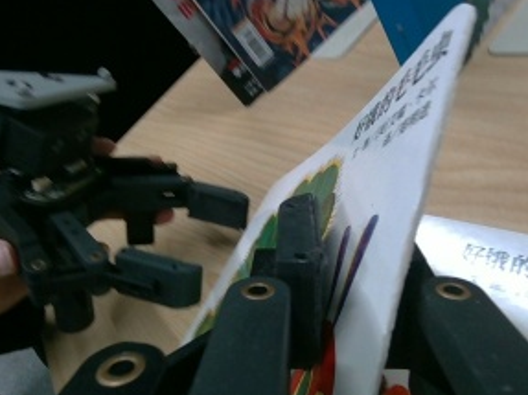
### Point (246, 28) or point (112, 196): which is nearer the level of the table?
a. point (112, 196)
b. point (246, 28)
b

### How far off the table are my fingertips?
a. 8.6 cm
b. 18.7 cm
a

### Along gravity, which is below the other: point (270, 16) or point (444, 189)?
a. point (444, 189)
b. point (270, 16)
a

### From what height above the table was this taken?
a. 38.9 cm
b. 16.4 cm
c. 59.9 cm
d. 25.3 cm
b

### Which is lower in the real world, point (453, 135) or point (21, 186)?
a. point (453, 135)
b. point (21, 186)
a

